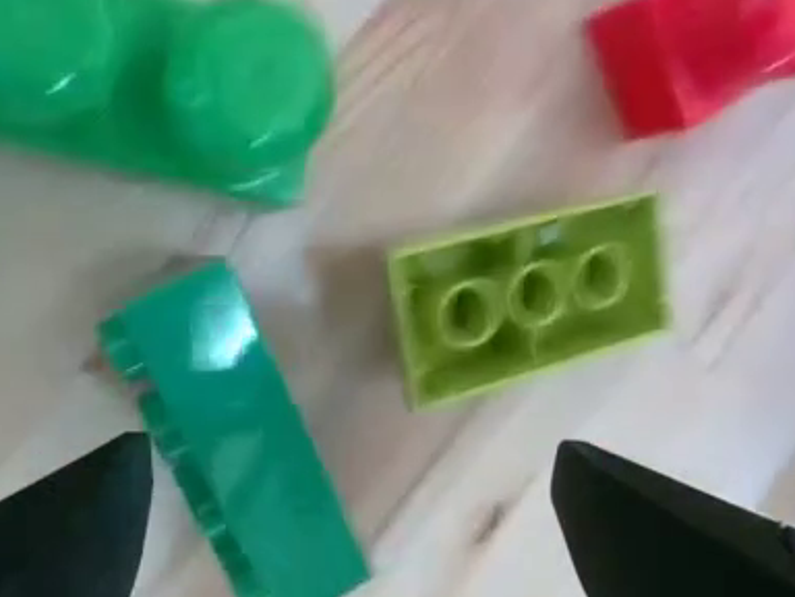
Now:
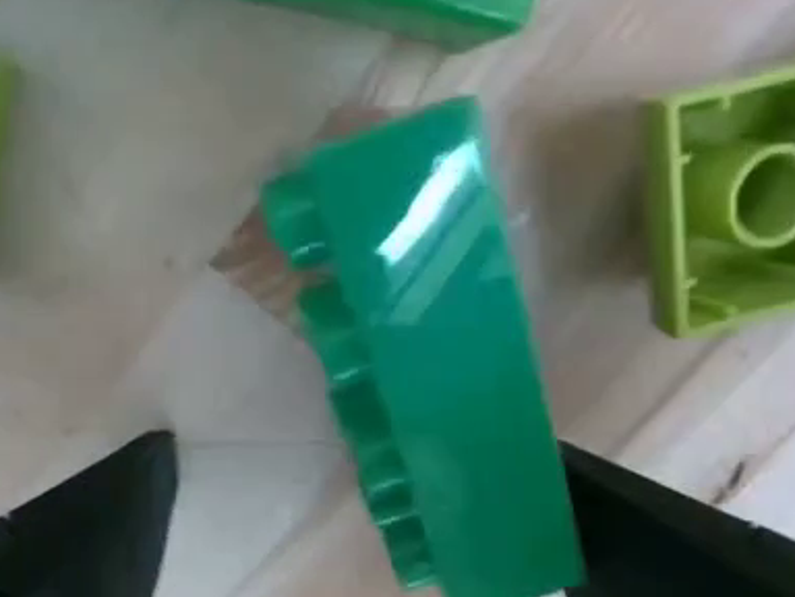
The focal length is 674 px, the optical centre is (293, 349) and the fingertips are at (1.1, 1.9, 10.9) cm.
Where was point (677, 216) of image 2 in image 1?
[403, 329]
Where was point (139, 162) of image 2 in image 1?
[23, 295]
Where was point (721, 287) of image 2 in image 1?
[450, 374]
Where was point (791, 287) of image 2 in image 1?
[486, 374]
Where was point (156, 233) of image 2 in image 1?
[37, 346]
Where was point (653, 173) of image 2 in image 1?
[388, 300]
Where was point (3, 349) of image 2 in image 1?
out of view
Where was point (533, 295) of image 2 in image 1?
[325, 386]
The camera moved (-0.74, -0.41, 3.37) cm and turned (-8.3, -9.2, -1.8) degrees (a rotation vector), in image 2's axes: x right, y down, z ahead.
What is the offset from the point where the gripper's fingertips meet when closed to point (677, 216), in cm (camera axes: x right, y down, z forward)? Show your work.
Same point in image 1: (403, 329)
Lens distortion: small
Without the rotation = (403, 329) rotated by (8.3, 9.2, 1.8) degrees = (523, 233)
Parallax in x = 523 − 677 = -154 px
Pixels from centre = 523 − 293 = 230 px
Depth = (focal length × move right − pixels from centre × move ahead) / parallax = (674 × (-0.74) − 230 × 3.37) / (-154) = (-498.76 − 775.1) / (-154) = -1273.86 / (-154) = 8.3 cm
Right of the camera = (x − centre x) × depth / focal length = (677 − 293) × 8.3 / 674 = 4.7 cm
Down from the camera = (y − centre y) × depth / focal length = (216 − 349) × 8.3 / 674 = -1.6 cm
Offset = (right, down, depth) − fingertips = (4.7, -1.6, 8.3) − (1.1, 1.9, 10.9) = (3.6, -3.5, -2.6) cm
Between the fingers? no
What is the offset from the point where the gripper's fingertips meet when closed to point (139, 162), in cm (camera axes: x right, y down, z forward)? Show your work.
Same point in image 1: (23, 295)
Lens distortion: small
Without the rotation = (23, 295) rotated by (8.3, 9.2, 1.8) degrees = (141, 193)
Parallax in y = 193 − 162 = 31 px
Pixels from centre = 193 − 349 = -156 px
Depth = (focal length × move down − pixels from centre × move ahead) / parallax = (674 × (-0.41) − (-156) × 3.37) / 31 = (-276.34 − (-525.72)) / 31 = 249.38 / 31 = 8.0 cm
Right of the camera = (x − centre x) × depth / focal length = (139 − 293) × 8.0 / 674 = -1.8 cm
Down from the camera = (y − centre y) × depth / focal length = (162 − 349) × 8.0 / 674 = -2.2 cm
Offset = (right, down, depth) − fingertips = (-1.8, -2.2, 8.0) − (1.1, 1.9, 10.9) = (-2.9, -4.1, -2.9) cm
Between the fingers? no
